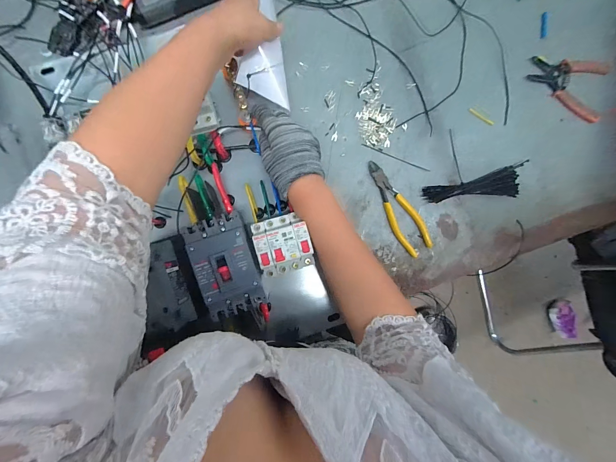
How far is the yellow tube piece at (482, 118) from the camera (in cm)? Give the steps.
Edge pixels: (469, 109), (493, 125)
Actual span across the view ≈ 5.0 cm
Span in pixels = √((493 - 469)² + (125 - 109)²) = 29 px
Focal length ≈ 280 px
Depth = focal length · actual span / span in pixels = 280 · 5.0 / 29 = 48.3 cm
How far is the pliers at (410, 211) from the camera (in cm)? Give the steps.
Edge pixels: (373, 161), (427, 248)
Actual span across the view ≈ 16.6 cm
Span in pixels = √((427 - 373)² + (248 - 161)²) = 102 px
Depth = focal length · actual span / span in pixels = 280 · 16.6 / 102 = 45.6 cm
